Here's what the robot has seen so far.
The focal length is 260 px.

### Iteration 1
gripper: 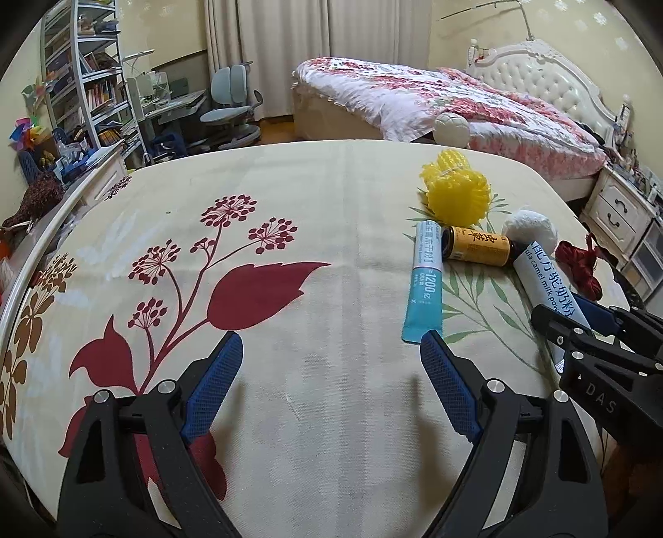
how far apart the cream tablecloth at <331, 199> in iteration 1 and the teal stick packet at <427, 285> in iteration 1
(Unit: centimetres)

12.6


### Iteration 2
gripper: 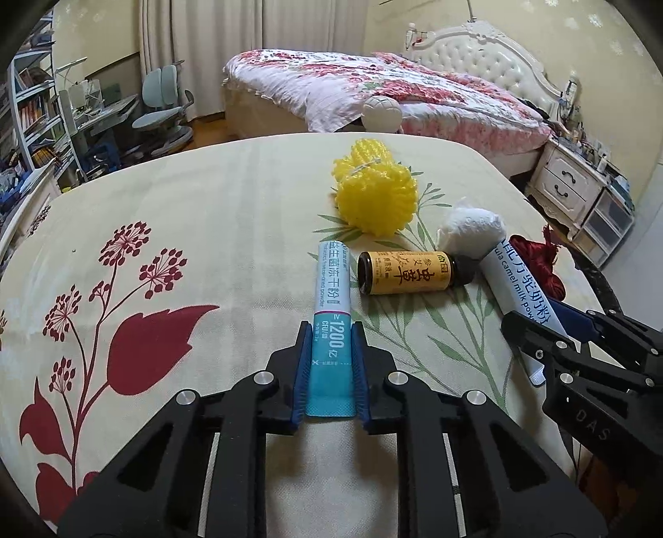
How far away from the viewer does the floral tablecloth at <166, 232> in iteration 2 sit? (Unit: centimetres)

17.3

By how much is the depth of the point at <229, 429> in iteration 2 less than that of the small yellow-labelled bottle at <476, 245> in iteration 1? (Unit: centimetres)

10.5

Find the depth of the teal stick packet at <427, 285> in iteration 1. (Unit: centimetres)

15.1

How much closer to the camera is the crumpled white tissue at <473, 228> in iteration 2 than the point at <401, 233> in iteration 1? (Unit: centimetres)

5.4

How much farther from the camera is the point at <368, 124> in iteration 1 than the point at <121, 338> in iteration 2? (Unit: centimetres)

57.0

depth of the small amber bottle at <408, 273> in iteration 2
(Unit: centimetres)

13.1

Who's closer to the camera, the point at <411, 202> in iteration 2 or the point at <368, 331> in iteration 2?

point at <368, 331> in iteration 2

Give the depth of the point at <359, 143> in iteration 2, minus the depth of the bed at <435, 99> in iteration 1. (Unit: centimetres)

-39.4

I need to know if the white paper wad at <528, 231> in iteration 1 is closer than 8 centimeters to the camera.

nope

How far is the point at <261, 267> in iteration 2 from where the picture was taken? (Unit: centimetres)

15.5

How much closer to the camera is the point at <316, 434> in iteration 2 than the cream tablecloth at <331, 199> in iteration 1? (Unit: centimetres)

13.7

